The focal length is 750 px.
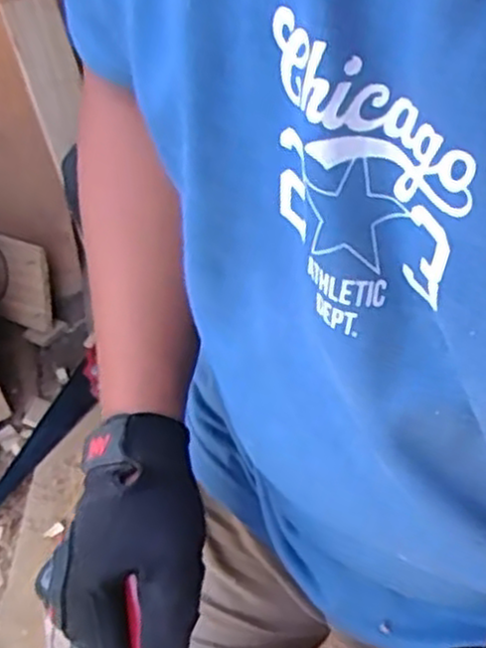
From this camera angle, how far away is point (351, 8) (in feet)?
0.719

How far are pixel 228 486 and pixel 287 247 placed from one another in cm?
25.7

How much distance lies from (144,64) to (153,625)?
0.859ft

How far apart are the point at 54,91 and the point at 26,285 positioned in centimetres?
40.6

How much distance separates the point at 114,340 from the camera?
1.464ft

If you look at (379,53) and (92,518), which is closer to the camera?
(379,53)

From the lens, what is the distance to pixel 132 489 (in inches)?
15.61

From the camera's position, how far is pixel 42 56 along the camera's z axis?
1.557 m

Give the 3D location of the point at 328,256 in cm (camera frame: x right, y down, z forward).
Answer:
(3.0, -2.3, 26.6)

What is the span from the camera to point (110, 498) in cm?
39.8

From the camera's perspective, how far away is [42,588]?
38.5 centimetres

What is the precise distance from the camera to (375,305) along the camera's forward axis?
273 millimetres

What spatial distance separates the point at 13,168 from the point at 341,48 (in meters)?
1.518

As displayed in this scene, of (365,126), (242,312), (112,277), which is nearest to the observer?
(365,126)

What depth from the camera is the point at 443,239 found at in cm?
23.5

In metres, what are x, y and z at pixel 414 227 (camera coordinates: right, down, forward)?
(0.059, -0.033, 0.258)

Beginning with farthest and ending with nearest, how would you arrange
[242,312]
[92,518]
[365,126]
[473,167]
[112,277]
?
[112,277], [92,518], [242,312], [365,126], [473,167]

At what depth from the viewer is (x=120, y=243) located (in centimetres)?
46.2

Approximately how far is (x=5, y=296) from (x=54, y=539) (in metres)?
0.561

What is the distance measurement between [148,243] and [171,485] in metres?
0.144

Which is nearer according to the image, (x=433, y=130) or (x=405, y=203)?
(x=433, y=130)

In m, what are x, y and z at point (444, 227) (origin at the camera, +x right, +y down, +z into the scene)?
(0.063, -0.030, 0.232)

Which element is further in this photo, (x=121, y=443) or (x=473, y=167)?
(x=121, y=443)
